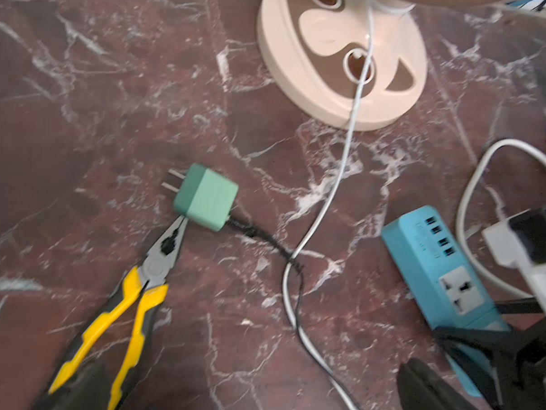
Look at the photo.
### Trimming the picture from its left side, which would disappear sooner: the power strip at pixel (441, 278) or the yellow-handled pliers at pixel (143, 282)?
the yellow-handled pliers

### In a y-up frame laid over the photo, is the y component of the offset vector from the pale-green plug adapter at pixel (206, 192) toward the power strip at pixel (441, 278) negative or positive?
negative

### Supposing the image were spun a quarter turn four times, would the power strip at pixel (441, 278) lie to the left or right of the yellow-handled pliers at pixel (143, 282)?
right

